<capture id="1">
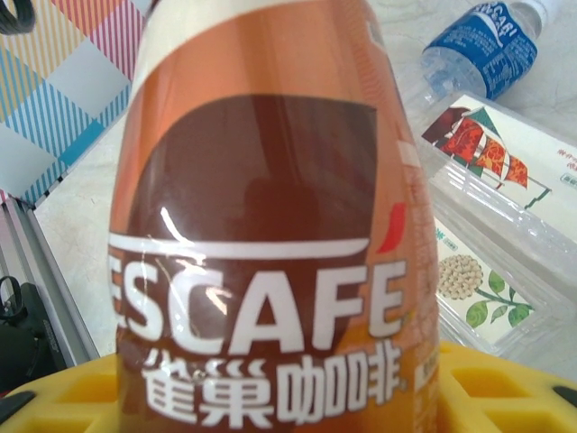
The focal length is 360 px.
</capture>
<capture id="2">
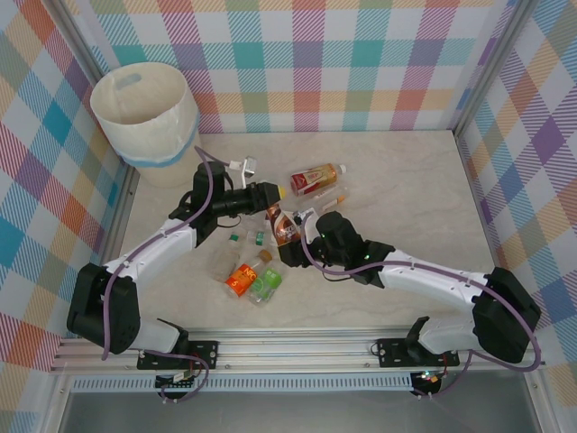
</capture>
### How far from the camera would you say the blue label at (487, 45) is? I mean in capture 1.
~23.6 cm

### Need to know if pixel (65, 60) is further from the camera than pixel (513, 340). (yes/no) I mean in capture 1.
yes

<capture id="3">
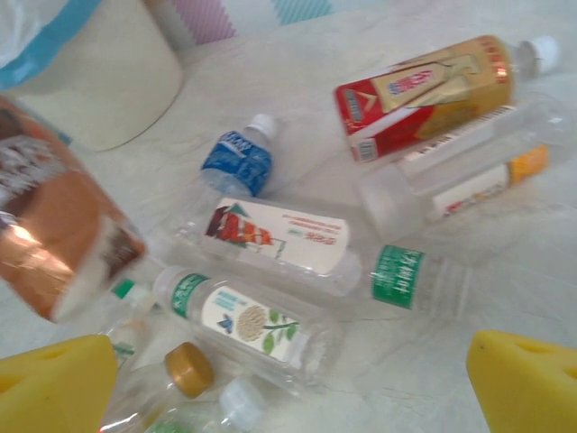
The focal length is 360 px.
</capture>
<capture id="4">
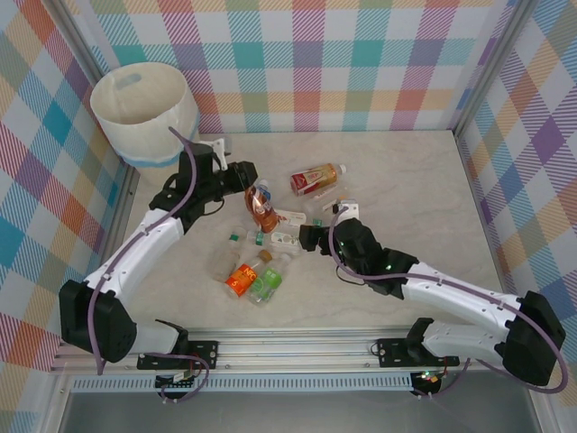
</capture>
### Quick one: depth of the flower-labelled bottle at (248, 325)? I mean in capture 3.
~24.1 cm

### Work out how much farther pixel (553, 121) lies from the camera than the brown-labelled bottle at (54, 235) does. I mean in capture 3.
~9.9 cm

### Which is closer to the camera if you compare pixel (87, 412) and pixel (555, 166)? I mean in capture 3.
pixel (87, 412)

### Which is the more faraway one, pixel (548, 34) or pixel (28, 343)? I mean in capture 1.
pixel (28, 343)

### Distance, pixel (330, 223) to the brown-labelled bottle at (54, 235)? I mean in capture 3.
~16.8 cm

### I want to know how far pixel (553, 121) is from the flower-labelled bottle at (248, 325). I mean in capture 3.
~25.7 cm

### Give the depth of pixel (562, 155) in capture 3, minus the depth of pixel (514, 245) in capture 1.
9.5 cm

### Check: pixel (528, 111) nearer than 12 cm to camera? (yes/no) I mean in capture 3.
no

